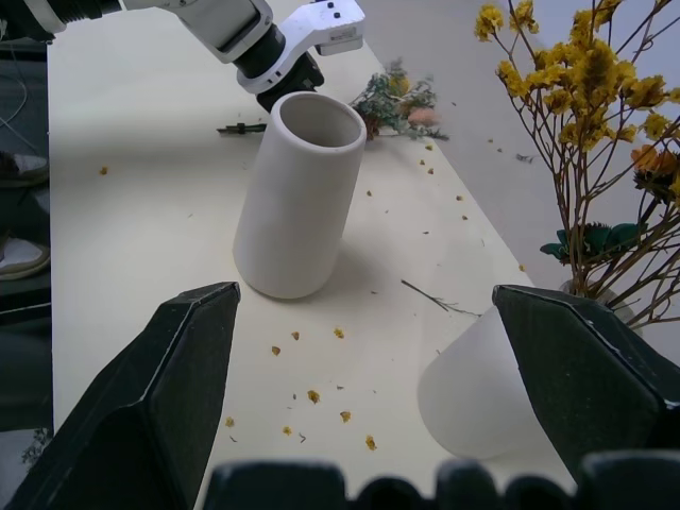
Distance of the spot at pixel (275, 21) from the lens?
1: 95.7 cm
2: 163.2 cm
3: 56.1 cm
3: 56.1 cm
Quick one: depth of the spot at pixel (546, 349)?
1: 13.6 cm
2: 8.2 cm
2: 8.2 cm
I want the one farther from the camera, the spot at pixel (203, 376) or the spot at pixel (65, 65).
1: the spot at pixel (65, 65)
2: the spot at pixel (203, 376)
1: the spot at pixel (65, 65)
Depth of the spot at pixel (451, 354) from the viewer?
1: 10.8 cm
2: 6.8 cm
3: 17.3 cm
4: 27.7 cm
4: 27.7 cm
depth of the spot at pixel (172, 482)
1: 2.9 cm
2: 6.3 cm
2: 6.3 cm
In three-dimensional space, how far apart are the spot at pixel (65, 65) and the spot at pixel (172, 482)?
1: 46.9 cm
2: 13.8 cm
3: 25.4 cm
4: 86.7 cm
1: 46.9 cm
